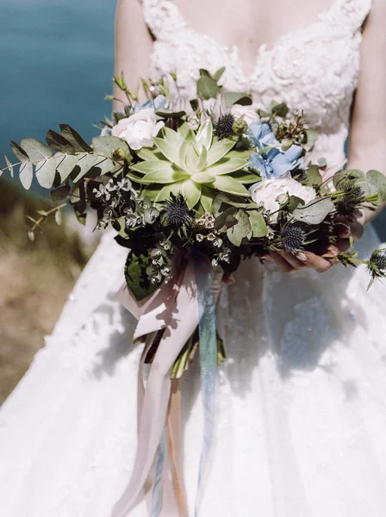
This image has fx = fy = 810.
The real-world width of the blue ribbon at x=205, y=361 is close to 2.2 cm.
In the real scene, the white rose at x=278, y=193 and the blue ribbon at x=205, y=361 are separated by 28.9 cm, point to point.
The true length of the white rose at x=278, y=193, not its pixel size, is 7.9 cm.
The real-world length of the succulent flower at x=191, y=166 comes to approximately 15.2 cm.
